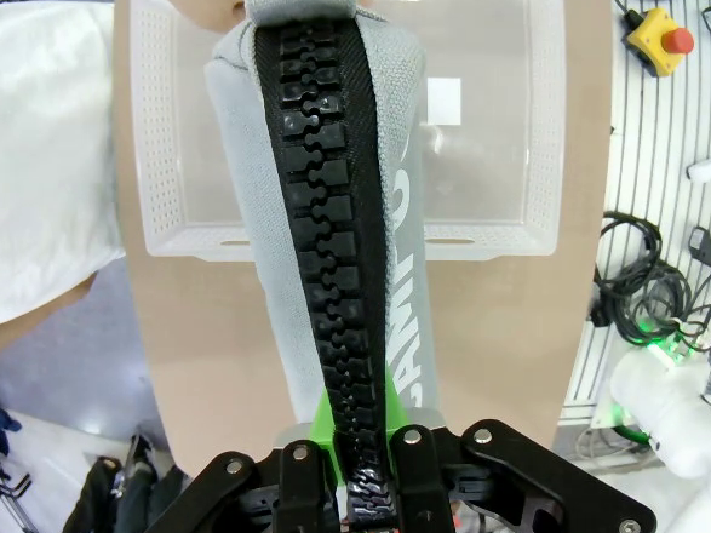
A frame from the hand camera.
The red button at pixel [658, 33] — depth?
It's roughly 0.440 meters from the lens.
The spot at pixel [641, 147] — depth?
It's roughly 0.552 meters from the lens.
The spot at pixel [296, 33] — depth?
It's roughly 0.091 meters from the lens.
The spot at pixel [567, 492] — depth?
It's roughly 0.079 meters from the lens.
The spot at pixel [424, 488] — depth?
It's roughly 0.085 meters from the lens.
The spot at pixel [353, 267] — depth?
It's roughly 0.094 meters from the lens.
